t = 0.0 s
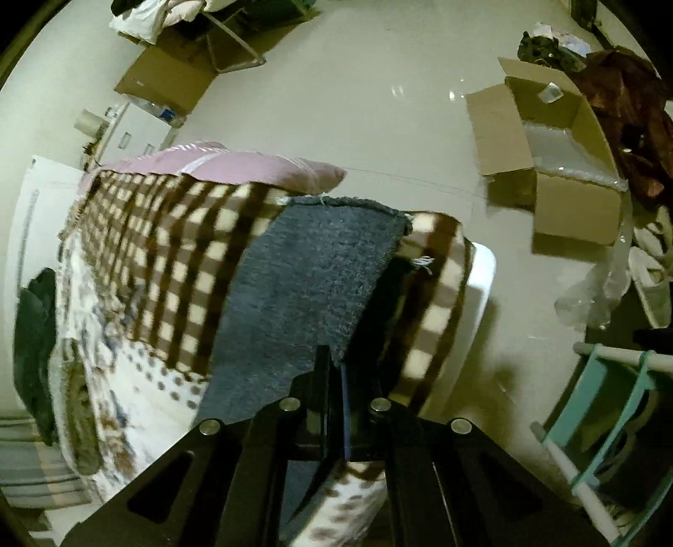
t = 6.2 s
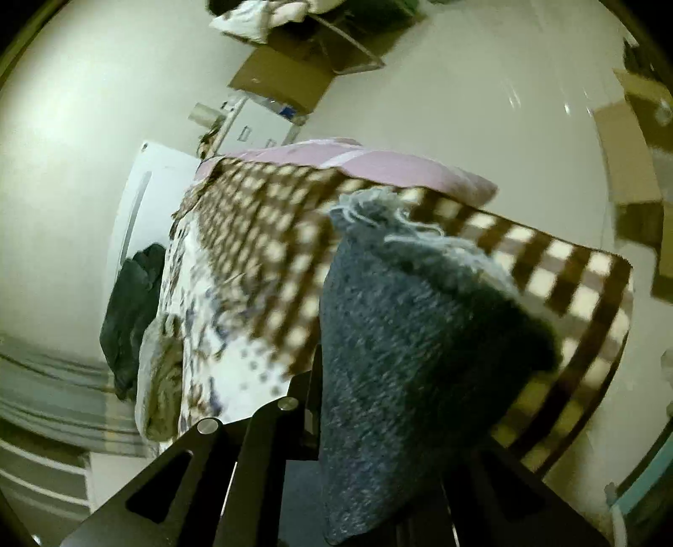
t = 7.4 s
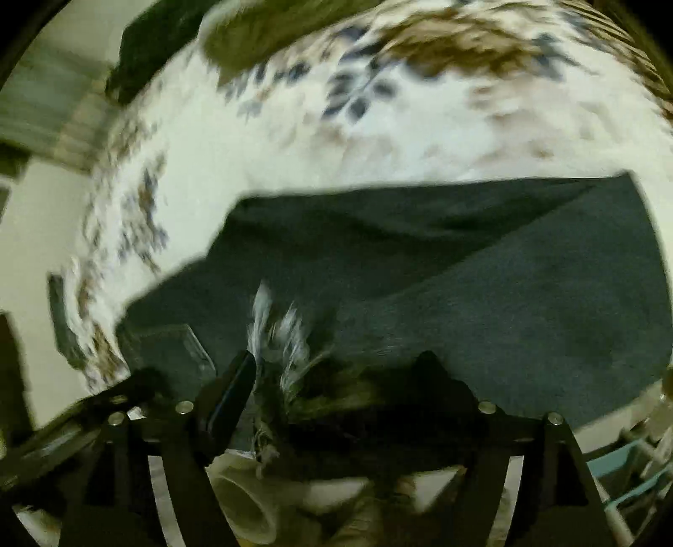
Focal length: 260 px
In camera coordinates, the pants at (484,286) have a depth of 6 inches.
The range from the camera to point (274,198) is 9 inches.
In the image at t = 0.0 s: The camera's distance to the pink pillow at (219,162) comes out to 12 inches.
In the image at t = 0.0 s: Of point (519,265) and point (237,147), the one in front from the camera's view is point (519,265).
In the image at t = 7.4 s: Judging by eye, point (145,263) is 13 inches from the camera.
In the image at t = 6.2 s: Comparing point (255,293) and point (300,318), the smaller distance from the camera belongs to point (300,318).
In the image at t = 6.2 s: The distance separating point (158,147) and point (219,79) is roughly 25 inches.
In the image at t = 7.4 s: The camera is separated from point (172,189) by 13 inches.
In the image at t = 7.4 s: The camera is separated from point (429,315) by 7 inches.
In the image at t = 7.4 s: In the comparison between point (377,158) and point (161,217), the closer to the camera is point (377,158).
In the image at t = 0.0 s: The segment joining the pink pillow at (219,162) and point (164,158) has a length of 7 inches.
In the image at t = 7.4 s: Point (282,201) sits 9 inches from the camera.
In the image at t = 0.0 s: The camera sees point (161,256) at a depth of 10 inches.
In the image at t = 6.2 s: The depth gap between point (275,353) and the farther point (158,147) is 37 inches.
